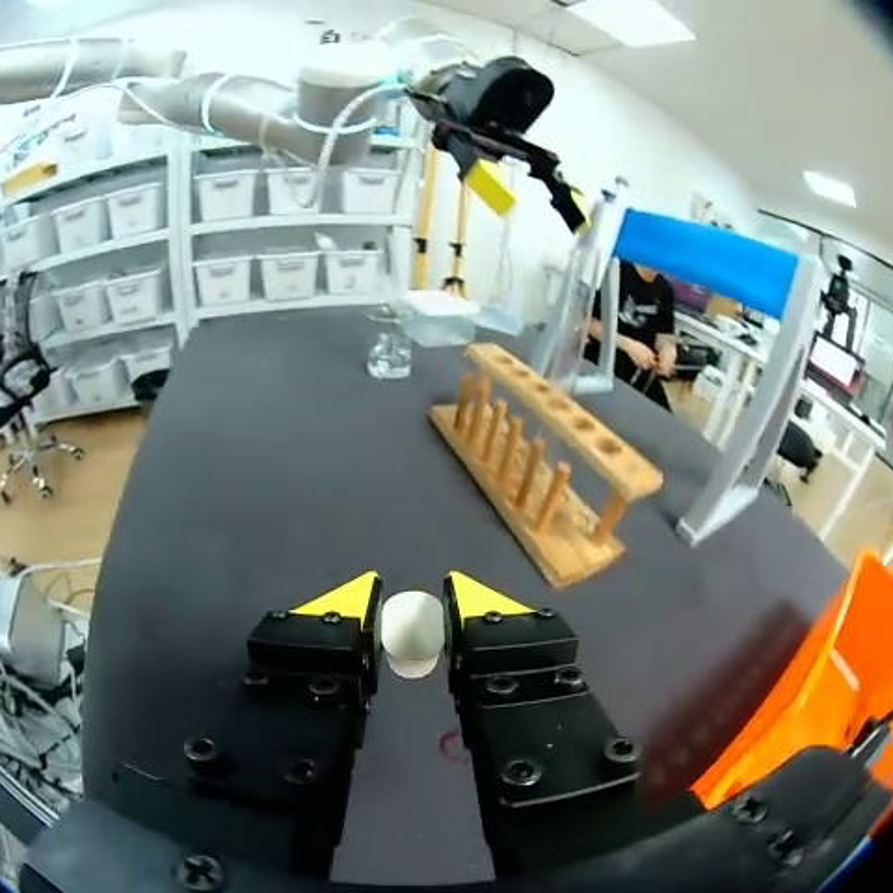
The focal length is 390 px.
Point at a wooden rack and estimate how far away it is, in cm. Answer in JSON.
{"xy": [570, 540], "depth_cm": 27.0}
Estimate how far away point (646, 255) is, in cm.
33.8
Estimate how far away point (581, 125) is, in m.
2.164
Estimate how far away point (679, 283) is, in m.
1.736
